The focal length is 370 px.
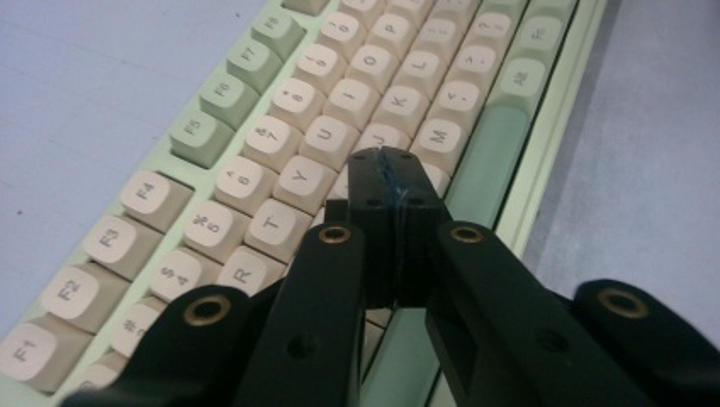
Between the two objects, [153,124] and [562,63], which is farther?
[153,124]

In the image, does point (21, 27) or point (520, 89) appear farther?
point (21, 27)

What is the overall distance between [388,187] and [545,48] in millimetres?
97

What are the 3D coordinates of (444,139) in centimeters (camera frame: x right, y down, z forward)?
(2.9, -2.2, 12.8)

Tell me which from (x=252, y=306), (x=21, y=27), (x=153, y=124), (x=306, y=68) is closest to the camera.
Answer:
(x=252, y=306)

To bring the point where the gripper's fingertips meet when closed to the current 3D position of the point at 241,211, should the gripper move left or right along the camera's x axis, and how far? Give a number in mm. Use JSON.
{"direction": "left", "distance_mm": 45}

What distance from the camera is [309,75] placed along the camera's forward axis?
14.3 centimetres

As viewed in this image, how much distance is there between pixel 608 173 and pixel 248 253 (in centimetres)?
13.9

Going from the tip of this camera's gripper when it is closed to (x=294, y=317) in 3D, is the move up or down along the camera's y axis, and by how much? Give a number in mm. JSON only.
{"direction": "down", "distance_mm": 22}

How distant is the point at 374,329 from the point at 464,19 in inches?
5.04

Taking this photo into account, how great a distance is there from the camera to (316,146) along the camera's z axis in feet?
0.434

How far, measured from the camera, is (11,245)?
6.81 inches

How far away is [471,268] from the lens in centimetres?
6.6

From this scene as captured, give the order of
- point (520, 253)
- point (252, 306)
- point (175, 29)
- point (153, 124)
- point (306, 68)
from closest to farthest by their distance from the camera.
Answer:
point (252, 306) < point (520, 253) < point (306, 68) < point (153, 124) < point (175, 29)

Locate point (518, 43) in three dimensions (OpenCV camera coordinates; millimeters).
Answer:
(62, -63, 143)

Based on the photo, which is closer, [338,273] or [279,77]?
[338,273]

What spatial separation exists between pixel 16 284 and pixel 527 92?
22.9 cm

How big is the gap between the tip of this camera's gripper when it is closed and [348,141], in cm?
3.4

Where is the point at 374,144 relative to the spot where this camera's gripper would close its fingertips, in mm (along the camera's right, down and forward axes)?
(0, -16, 24)

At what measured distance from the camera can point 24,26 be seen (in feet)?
0.813

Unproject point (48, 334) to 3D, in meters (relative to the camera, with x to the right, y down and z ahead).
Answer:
(-0.094, 0.039, 0.110)

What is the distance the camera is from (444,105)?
0.439 ft

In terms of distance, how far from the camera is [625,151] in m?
0.147

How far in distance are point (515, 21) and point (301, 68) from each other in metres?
0.090

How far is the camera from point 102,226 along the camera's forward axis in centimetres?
12.1

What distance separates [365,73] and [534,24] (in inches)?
2.75

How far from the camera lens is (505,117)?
130mm
